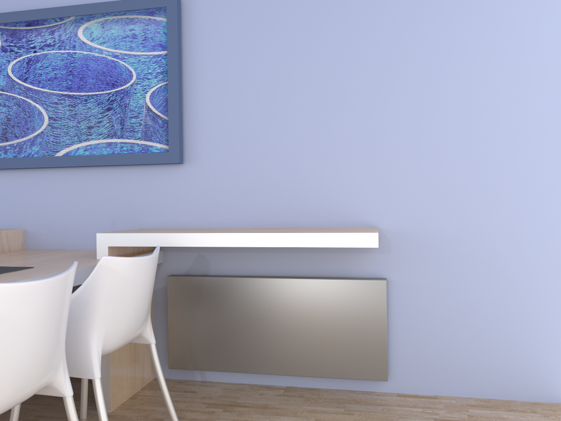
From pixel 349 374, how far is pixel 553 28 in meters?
1.93

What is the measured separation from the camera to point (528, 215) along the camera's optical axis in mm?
2330

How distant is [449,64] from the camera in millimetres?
2392

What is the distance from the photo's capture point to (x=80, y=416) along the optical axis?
2207mm

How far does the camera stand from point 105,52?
2.69 metres

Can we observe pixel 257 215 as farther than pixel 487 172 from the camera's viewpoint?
Yes

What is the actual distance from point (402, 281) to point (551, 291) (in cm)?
69

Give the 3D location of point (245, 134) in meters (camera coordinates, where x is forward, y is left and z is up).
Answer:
(2.60, 0.19, 0.41)

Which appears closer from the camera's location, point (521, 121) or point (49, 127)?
point (521, 121)

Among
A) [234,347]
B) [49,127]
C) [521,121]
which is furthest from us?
[49,127]

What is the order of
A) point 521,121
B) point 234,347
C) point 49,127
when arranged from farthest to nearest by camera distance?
point 49,127 → point 234,347 → point 521,121

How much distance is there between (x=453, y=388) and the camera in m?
2.41

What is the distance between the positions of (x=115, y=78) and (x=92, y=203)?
0.72 m

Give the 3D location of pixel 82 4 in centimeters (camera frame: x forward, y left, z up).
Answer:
(279, 113, 118)

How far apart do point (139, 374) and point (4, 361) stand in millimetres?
1415

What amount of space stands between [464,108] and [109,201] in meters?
1.97

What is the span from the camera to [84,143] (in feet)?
8.92

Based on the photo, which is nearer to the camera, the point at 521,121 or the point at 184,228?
the point at 521,121

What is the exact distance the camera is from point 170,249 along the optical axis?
8.85 feet

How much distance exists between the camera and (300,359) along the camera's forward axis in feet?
8.14

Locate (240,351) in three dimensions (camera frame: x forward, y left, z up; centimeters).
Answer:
(254, 21, -74)

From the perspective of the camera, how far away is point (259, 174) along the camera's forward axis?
2592mm

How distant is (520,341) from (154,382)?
190cm
